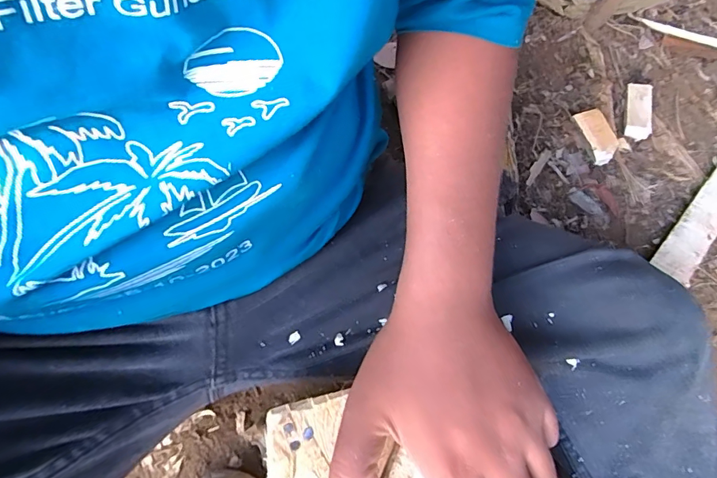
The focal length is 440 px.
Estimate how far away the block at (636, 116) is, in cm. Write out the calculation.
Opposite edges: (641, 83), (637, 142)
True size: about 9.6 cm
Size in the image = sqrt((641 - 637)^2 + (142 - 83)^2) = 59 px
Depth = focal length * true size / size in the image = 440 * 9.6 / 59 = 71.6 cm
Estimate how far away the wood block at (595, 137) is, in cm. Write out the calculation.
Opposite edges: (584, 111), (609, 162)
True size: about 8.8 cm
Size in the image = sqrt((609 - 584)^2 + (162 - 111)^2) = 57 px
Depth = focal length * true size / size in the image = 440 * 8.8 / 57 = 67.9 cm
